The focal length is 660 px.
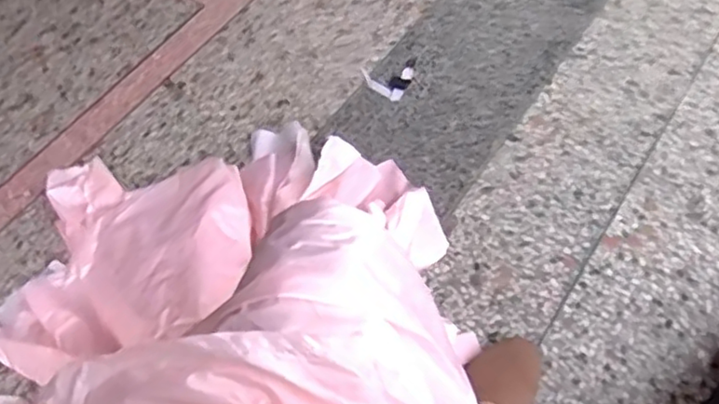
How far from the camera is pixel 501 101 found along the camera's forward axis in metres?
1.085

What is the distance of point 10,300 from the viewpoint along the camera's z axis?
938 mm

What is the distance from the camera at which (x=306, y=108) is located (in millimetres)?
1105

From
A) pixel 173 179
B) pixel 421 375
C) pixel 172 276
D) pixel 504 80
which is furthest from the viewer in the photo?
pixel 504 80

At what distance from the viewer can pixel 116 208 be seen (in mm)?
972

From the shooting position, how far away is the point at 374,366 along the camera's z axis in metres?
0.409

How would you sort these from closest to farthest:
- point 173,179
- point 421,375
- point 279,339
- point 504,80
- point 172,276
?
point 279,339 < point 421,375 < point 172,276 < point 173,179 < point 504,80

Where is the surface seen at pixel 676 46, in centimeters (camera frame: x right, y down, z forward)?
(54.0, -26.5, 113.1)

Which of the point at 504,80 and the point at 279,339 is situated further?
the point at 504,80

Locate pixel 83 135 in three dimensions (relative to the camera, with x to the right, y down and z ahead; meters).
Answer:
(-0.451, -0.109, 1.085)

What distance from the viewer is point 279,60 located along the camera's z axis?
115.4 cm

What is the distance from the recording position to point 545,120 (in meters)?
1.062

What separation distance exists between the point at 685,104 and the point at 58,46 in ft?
3.524

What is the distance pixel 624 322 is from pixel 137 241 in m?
0.668

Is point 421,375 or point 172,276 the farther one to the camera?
point 172,276

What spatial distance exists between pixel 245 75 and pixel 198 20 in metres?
0.164

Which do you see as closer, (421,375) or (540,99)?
(421,375)

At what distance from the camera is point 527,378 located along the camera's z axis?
84.2cm

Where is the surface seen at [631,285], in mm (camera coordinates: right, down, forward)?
(377, 115, 921)

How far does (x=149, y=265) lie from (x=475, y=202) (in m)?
0.474

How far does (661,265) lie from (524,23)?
485 mm

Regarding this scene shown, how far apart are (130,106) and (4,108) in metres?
0.215

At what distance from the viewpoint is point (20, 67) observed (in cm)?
116.1
